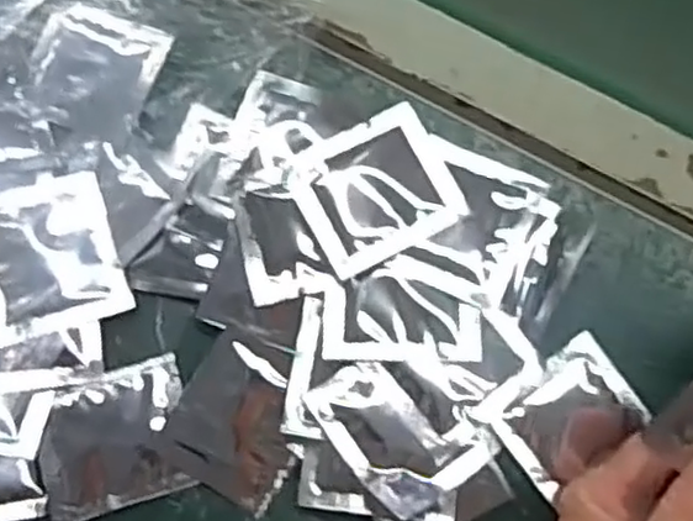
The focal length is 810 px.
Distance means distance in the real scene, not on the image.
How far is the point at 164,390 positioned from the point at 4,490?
8.1cm

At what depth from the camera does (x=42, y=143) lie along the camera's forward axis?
406 mm

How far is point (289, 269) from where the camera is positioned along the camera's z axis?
1.243 ft

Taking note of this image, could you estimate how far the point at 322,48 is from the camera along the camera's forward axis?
41.0 cm

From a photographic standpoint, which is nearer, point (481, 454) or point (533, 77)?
point (481, 454)

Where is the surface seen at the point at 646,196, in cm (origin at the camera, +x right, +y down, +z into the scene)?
(14.6, -3.1, 39.6)

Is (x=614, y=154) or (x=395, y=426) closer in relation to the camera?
(x=395, y=426)

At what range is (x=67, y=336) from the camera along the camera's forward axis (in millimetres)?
385

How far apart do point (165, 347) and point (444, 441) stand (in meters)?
0.14

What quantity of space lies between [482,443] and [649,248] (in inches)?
4.89

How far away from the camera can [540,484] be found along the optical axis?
0.37 metres

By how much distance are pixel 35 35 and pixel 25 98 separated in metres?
0.04

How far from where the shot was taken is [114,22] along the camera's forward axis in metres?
0.41

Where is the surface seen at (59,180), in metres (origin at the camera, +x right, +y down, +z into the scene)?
(-0.142, -0.039, 0.402)

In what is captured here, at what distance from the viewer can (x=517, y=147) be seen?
402 millimetres

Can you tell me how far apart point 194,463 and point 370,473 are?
0.277ft

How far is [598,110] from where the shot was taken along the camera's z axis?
40.4 centimetres

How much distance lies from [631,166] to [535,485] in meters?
0.16

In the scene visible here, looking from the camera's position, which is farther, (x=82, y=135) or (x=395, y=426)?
(x=82, y=135)

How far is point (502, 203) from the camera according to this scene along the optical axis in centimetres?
38.1

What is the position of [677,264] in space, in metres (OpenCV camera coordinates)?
(0.159, 0.002, 0.391)
